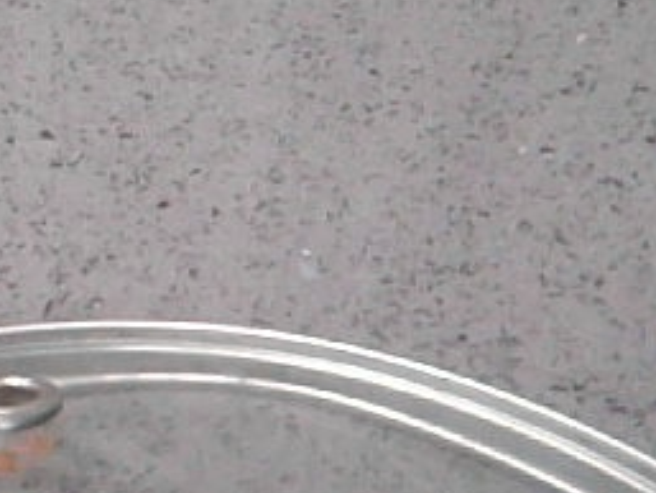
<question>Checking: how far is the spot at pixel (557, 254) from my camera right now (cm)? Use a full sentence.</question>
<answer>From the lens, the spot at pixel (557, 254) is about 26.5 centimeters away.</answer>
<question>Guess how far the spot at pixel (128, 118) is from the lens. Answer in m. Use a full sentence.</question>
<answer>From the viewpoint of this photo, the spot at pixel (128, 118) is 0.278 meters away.</answer>
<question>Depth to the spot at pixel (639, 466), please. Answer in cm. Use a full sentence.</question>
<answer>The depth of the spot at pixel (639, 466) is 23.0 centimeters.</answer>
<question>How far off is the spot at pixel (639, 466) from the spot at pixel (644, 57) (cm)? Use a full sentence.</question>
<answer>The vector from the spot at pixel (644, 57) to the spot at pixel (639, 466) has a length of 11.8 centimeters.</answer>
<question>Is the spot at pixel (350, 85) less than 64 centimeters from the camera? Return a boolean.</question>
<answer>true</answer>
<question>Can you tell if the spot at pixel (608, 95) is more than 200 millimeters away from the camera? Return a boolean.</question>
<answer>true</answer>
